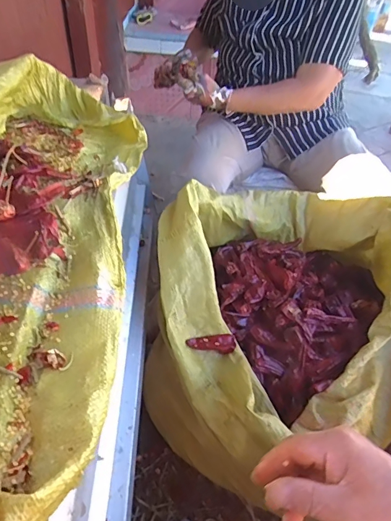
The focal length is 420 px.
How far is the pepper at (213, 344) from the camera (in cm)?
77.5
